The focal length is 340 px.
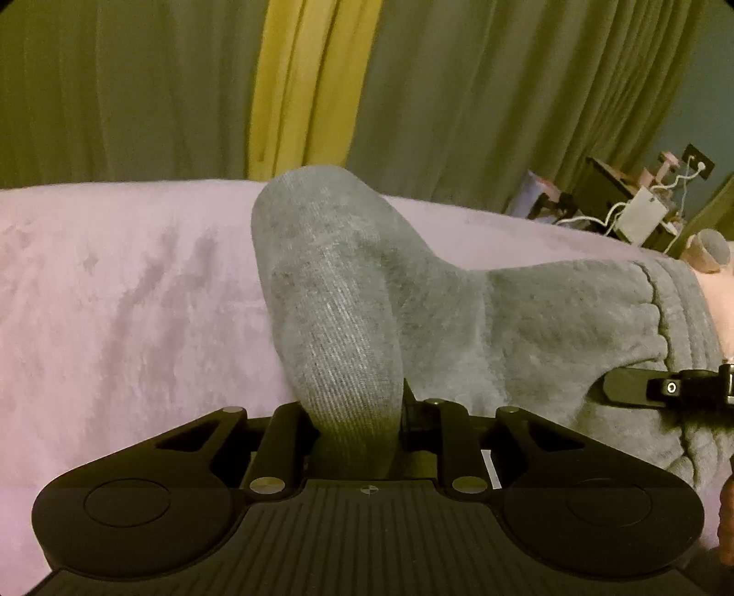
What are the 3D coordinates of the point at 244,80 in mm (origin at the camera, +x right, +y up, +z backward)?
(-381, 664, -806)

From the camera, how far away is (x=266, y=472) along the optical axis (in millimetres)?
65

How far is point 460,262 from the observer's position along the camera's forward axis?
427 millimetres

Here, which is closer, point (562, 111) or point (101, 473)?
point (101, 473)

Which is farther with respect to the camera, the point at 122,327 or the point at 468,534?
the point at 122,327

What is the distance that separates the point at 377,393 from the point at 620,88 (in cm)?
149.7

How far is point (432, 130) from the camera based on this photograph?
40.81 inches

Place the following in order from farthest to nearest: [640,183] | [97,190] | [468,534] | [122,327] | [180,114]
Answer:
[640,183]
[180,114]
[97,190]
[122,327]
[468,534]

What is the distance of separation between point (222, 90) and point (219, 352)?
95.3cm

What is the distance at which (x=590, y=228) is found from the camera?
3.133 ft

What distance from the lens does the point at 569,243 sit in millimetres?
529

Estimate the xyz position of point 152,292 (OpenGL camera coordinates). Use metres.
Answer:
(-0.192, 0.012, -0.256)

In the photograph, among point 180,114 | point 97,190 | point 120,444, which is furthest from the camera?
point 180,114

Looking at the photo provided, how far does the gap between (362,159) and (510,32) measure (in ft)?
2.247

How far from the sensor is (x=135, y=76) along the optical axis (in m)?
0.684

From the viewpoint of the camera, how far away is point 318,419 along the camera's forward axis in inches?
3.81

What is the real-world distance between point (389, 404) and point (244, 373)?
16.7cm

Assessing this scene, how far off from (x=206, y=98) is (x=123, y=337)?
0.935 metres

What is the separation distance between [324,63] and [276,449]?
1092 mm

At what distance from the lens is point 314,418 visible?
97mm

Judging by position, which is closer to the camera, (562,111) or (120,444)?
(120,444)

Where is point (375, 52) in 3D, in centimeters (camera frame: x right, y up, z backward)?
(0.2, 75.4, -82.8)

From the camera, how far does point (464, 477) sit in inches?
2.54
